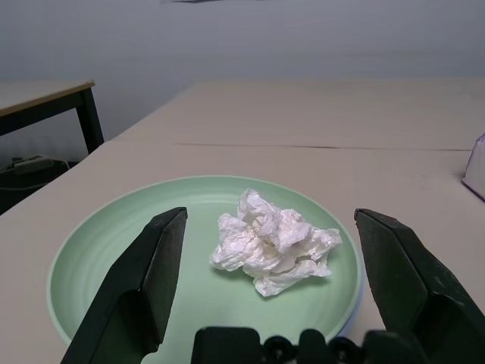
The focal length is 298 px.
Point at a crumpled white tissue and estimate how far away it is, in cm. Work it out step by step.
Pixel: (273, 242)
Endpoints: (218, 224), (328, 276)
Apparent span = sqrt((328 - 218)^2 + (276 - 224)^2) = 122 px
True span: about 7.6 cm
Depth = focal length * true span / apparent span = 298 * 7.6 / 122 = 18.6 cm
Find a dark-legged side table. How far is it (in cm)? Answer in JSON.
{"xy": [45, 98], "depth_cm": 86.3}
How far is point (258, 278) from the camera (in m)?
0.19
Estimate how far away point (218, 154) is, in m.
0.42
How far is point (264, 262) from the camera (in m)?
0.18
